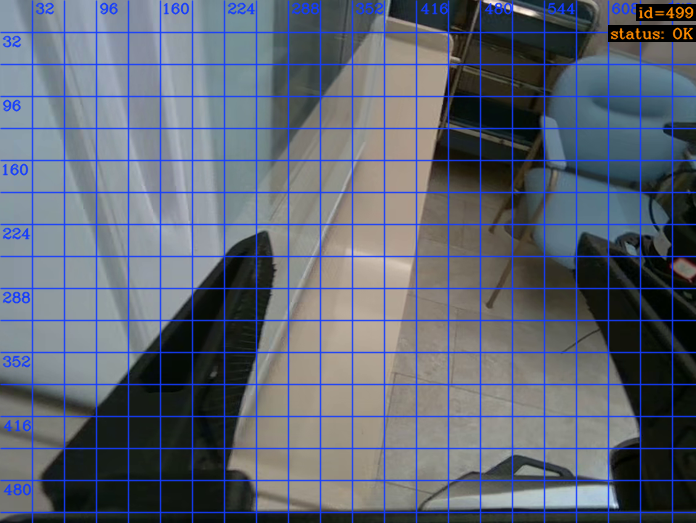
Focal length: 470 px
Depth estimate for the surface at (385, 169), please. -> 1.9 feet
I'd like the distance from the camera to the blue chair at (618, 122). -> 5.1 feet
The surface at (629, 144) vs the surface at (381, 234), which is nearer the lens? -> the surface at (381, 234)
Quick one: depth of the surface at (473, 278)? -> 5.8 feet
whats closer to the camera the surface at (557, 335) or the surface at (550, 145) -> the surface at (550, 145)
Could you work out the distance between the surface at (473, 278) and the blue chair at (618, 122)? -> 2.4 feet
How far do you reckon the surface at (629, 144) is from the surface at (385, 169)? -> 4.6 feet
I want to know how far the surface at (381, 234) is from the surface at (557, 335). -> 4.7 feet
